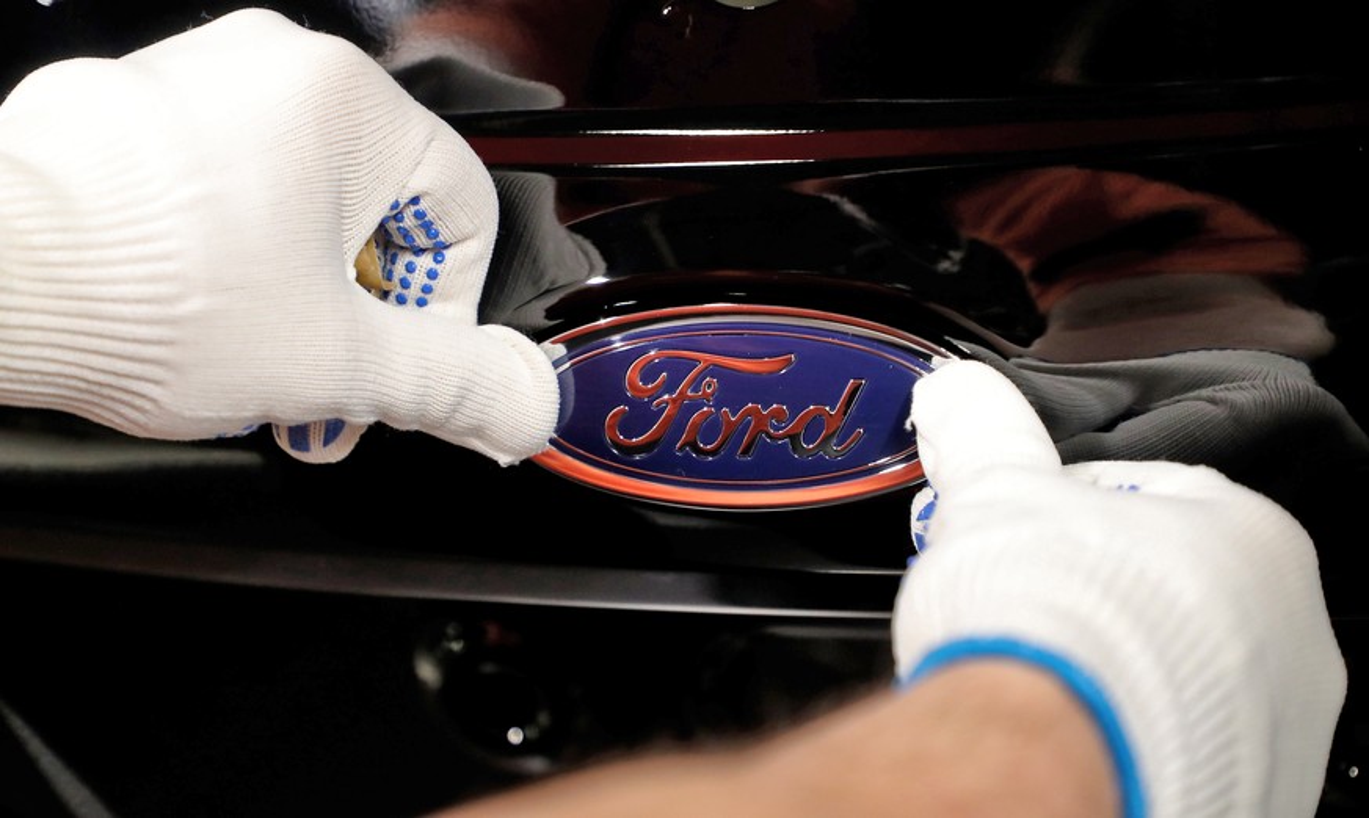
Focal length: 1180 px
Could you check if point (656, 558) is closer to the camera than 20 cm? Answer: No
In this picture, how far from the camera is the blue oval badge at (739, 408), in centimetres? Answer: 28.5
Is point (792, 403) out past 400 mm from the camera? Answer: No
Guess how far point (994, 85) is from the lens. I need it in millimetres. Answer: 259
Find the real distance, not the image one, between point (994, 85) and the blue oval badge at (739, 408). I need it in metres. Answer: 0.093
